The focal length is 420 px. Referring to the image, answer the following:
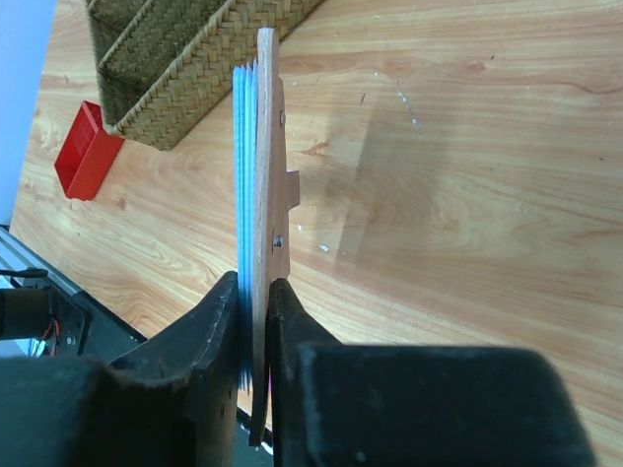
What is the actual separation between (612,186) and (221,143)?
274mm

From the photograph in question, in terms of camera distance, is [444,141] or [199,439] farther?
[444,141]

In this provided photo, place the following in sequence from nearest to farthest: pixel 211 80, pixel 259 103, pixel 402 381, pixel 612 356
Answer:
pixel 402 381 < pixel 259 103 < pixel 612 356 < pixel 211 80

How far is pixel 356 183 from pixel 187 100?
6.74 inches

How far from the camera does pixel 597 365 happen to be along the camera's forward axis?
0.653 ft

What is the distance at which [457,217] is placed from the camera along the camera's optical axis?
241 millimetres

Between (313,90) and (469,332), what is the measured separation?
0.635ft

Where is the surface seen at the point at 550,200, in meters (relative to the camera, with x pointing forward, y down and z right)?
(0.216, -0.016, 0.116)

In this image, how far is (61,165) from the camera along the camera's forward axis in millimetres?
494

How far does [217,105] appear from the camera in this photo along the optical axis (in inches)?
14.62

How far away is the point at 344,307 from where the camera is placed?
27.6cm

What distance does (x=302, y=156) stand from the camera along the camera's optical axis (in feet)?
1.015

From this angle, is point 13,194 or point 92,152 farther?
point 13,194

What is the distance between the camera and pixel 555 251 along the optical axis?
0.699 feet

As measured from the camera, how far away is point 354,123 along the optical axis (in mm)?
287

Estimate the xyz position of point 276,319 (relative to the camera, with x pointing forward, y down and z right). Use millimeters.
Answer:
(100, 20, -8)

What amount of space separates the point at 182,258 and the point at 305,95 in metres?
0.181

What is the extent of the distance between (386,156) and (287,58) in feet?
0.410

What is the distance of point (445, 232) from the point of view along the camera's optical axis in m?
0.244

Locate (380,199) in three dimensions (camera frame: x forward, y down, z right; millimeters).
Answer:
(270, -21, 42)

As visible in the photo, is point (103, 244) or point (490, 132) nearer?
point (490, 132)

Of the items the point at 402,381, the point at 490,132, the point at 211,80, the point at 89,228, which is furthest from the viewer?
the point at 89,228

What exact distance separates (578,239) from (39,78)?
80.5 cm
